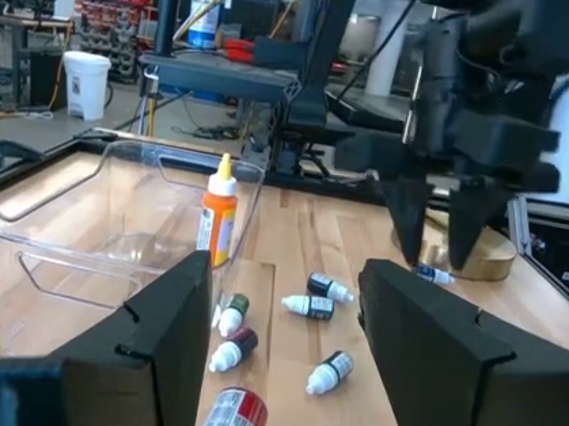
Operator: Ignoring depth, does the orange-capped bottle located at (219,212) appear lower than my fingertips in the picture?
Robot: no
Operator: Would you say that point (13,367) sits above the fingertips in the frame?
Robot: no
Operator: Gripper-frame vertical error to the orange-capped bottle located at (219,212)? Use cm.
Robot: down by 7.6
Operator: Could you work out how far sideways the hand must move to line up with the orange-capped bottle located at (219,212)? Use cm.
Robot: left by 3.6
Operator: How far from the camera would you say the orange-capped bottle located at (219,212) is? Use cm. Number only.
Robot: 34.9
